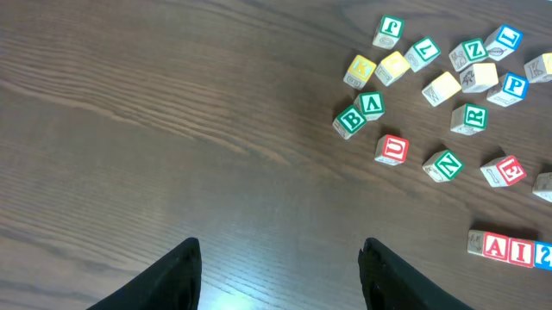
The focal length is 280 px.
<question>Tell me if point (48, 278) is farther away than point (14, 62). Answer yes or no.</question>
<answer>No.</answer>
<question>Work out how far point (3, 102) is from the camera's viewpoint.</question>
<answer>Approximately 40 centimetres.</answer>
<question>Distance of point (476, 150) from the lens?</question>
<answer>Approximately 39 centimetres.</answer>
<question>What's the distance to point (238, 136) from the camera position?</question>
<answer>Approximately 39 centimetres.</answer>
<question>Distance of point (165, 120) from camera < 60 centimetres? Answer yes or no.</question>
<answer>Yes.</answer>
